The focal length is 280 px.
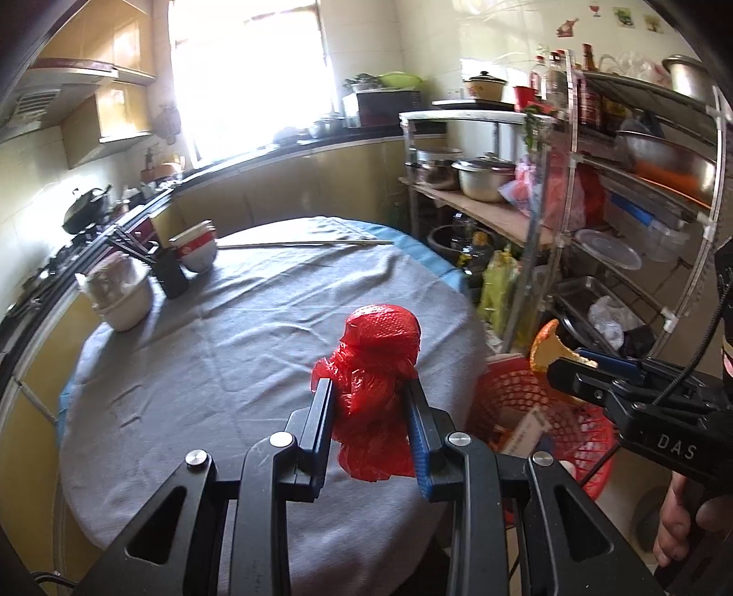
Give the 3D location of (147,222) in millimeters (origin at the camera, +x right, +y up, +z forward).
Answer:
(-1016, 430, 968)

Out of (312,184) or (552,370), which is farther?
(312,184)

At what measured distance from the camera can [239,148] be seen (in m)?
1.717

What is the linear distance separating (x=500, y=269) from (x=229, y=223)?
145.5cm

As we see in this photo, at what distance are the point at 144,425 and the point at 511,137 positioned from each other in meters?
1.536

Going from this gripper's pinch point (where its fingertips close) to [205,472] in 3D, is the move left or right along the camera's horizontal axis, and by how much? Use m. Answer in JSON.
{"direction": "left", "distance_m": 0.045}

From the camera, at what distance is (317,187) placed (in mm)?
1506

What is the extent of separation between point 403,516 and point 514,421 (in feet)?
0.780

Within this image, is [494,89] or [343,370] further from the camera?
[494,89]

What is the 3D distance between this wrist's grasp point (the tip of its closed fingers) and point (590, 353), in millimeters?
157

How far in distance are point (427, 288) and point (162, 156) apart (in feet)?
7.166

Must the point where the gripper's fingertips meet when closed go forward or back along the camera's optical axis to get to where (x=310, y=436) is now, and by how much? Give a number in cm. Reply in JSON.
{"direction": "back", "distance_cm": 4.7}

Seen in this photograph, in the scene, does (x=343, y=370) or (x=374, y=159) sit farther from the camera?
(x=374, y=159)

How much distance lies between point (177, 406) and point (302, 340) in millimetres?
210

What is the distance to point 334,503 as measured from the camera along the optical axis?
0.708ft

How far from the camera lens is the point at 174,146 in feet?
4.797

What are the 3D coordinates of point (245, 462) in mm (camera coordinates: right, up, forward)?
(-34, -42, 67)

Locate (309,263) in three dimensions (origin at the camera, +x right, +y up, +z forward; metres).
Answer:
(-0.115, 0.105, 0.557)

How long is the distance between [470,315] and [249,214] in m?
1.501

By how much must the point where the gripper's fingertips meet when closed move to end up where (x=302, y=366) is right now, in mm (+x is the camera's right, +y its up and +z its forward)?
(-82, -31, 223)

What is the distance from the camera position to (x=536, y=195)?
0.479m

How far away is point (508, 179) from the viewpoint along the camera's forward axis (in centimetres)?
71.3

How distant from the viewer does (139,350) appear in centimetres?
41.4

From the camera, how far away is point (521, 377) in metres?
0.374

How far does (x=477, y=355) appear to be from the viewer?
33.4 cm

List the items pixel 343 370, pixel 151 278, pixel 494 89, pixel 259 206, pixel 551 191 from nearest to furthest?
pixel 343 370 → pixel 551 191 → pixel 151 278 → pixel 494 89 → pixel 259 206

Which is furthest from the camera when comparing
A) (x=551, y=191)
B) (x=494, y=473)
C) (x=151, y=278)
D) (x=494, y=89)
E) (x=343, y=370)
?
(x=494, y=89)
